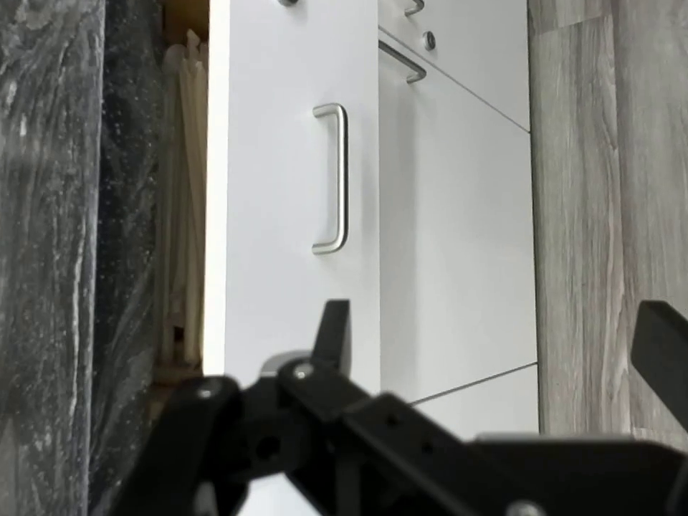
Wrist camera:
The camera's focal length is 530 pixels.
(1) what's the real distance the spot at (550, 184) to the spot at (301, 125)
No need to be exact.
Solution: Around 81 centimetres.
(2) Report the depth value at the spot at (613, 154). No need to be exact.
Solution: Around 97 centimetres.
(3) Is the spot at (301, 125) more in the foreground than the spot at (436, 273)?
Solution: Yes.
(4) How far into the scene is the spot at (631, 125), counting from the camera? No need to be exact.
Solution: Around 95 centimetres.
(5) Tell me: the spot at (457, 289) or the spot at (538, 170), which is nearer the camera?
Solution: The spot at (457, 289).
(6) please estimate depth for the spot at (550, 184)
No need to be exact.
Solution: Around 104 centimetres.
